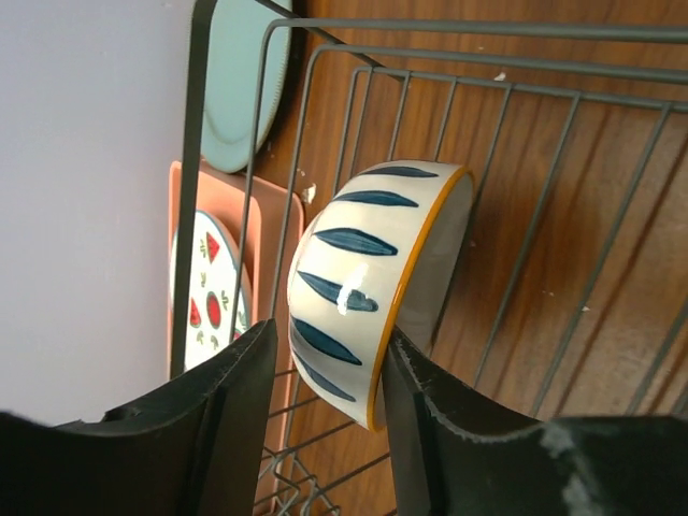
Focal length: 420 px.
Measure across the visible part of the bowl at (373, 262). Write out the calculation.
Real span ≈ 9.4 cm
Opposite edges: (331, 403), (404, 161)
Span in pixels = √((404 - 331)² + (403 - 161)²) = 253 px
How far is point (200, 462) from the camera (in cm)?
7.5
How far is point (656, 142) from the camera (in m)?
0.16
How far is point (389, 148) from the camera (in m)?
0.27
